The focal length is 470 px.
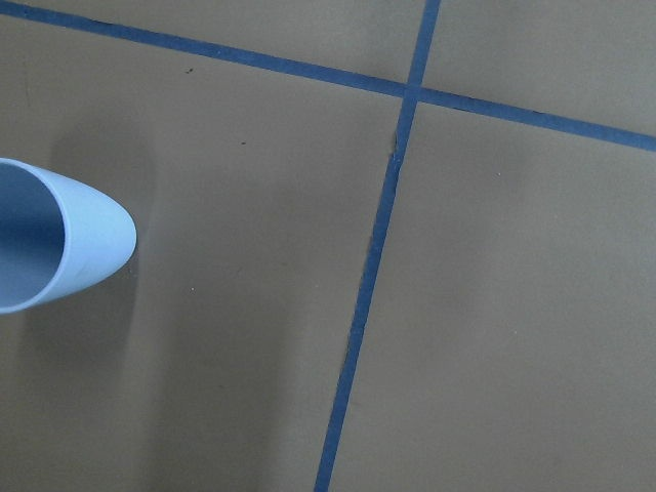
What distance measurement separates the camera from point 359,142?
0.334 m

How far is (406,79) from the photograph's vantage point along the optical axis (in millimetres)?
332

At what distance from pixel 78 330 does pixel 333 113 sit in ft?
0.794

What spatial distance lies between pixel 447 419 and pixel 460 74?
0.797ft

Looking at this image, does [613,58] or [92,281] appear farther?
[613,58]

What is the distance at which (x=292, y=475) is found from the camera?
13.41 inches

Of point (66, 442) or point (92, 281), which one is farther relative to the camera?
point (66, 442)

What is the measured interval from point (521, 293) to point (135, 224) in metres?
0.278

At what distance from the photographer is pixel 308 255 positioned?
0.337 metres

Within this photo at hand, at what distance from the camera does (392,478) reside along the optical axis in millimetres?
339

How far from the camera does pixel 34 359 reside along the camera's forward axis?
346 mm

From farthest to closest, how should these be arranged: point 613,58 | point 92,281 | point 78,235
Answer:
point 613,58
point 92,281
point 78,235

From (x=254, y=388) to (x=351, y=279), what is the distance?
0.105 metres

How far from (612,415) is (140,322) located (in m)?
0.341

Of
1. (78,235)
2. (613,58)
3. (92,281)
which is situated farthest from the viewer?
(613,58)

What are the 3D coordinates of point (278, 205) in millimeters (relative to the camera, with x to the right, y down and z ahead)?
(-36, -28, 337)

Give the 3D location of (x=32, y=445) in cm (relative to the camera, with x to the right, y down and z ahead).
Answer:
(-21.8, 14.8, 34.7)

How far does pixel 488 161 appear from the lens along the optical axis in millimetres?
331

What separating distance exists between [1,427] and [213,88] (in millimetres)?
294

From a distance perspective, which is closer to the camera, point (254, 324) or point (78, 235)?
point (78, 235)

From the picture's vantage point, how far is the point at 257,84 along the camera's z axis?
0.336 metres

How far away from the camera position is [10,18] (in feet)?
1.124

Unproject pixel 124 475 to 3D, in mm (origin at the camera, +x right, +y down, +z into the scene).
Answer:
(-149, 168, 345)
